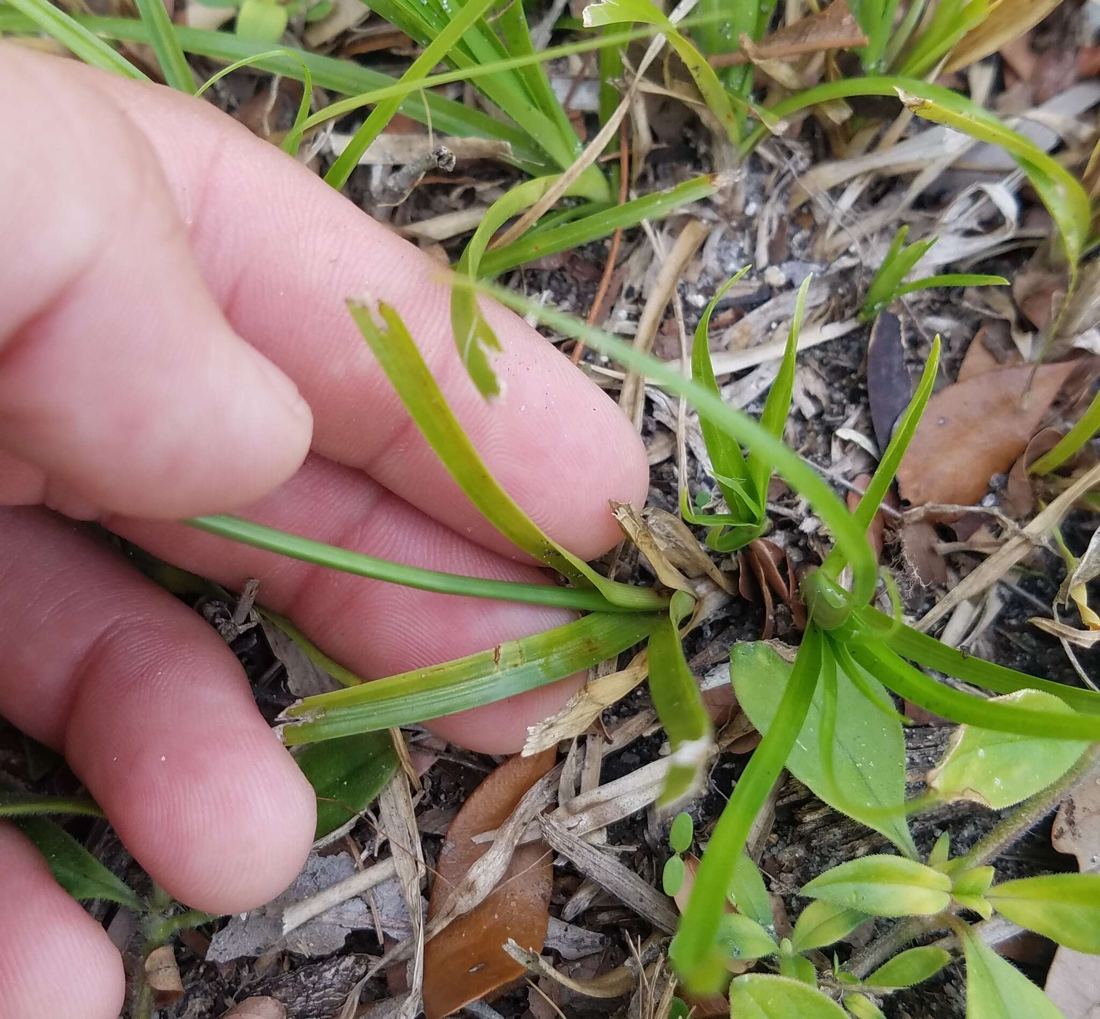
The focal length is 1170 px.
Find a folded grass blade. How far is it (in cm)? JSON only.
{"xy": [467, 679], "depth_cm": 10.9}
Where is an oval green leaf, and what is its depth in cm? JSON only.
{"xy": [851, 744], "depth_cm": 10.8}
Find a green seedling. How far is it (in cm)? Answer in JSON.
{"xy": [903, 267], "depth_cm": 12.5}
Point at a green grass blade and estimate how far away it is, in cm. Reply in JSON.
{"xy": [397, 569], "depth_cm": 10.6}
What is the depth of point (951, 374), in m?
0.132
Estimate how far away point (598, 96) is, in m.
0.135
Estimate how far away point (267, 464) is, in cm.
9.5
